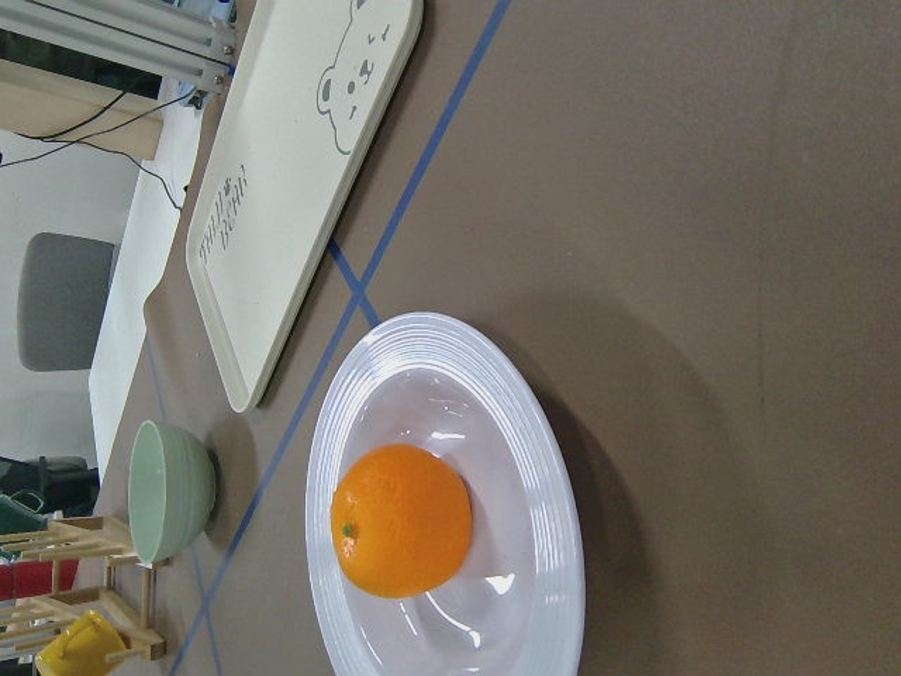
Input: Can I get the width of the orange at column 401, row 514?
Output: 2.7 in
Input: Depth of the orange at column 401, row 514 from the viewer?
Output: 11.8 in
